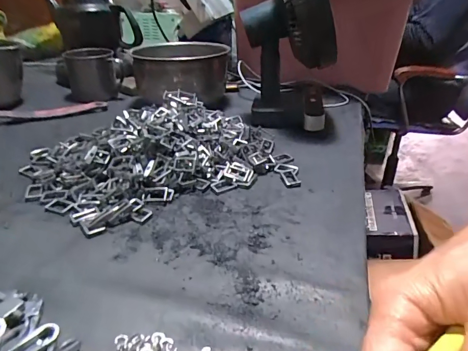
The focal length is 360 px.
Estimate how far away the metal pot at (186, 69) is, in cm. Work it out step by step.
Opposite edges: (132, 68), (226, 71)
Real span ≈ 16.0 cm
Apparent span = sqrt((226 - 132)^2 + (71 - 68)^2) = 94 px
Depth = focal length * real span / apparent span = 360 * 16.0 / 94 = 61.3 cm
